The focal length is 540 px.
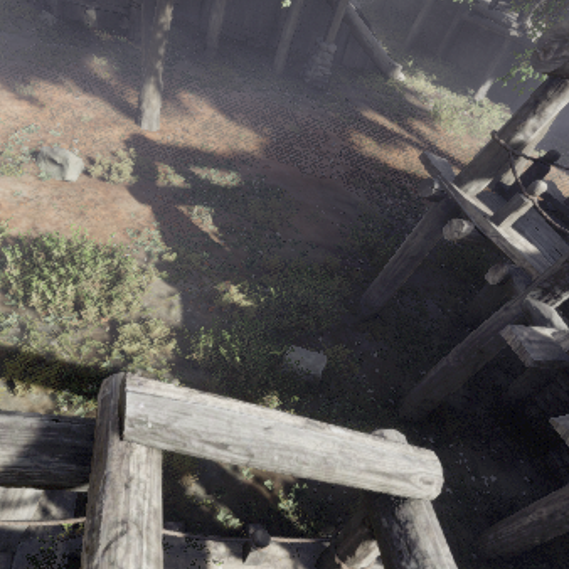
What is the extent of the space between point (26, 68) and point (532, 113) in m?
11.7

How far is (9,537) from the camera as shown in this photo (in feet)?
15.9

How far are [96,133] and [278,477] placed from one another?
358 inches

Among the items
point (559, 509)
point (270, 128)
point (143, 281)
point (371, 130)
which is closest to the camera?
point (559, 509)

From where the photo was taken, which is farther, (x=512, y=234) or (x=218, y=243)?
(x=218, y=243)

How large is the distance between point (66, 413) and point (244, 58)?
50.8 ft

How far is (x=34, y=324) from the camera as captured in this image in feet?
25.1

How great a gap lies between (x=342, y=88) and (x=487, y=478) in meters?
15.3

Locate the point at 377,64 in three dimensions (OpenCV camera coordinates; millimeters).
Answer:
(3343, -7772, 21941)

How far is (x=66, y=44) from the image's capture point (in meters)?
15.7

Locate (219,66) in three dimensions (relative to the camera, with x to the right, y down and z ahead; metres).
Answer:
(-2.06, -6.44, 18.00)

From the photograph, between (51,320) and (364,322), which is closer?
(51,320)

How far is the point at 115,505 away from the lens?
2.67 m

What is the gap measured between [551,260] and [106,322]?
6.45 meters

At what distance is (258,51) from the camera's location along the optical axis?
2016cm

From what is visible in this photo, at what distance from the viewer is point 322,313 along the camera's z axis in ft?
31.5

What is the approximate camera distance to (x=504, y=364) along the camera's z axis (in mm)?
10500

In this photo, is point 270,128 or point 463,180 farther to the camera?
point 270,128

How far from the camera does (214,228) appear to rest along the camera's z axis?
11061 mm

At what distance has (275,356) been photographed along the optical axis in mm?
8365

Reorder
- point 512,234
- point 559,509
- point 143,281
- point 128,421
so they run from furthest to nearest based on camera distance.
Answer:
point 143,281, point 512,234, point 559,509, point 128,421

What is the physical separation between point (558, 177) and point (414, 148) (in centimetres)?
568

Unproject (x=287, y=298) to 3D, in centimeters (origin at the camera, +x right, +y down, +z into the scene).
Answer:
(2, 31, 925)
